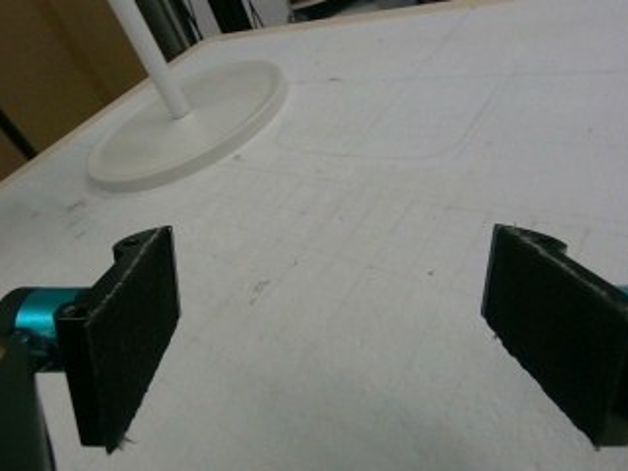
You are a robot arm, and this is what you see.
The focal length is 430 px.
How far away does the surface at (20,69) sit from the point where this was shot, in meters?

The camera is 1.512 m from the surface at (20,69).

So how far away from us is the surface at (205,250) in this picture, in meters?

Depth: 0.255 m.

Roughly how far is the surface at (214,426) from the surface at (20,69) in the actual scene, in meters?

I'd say 1.847 m.

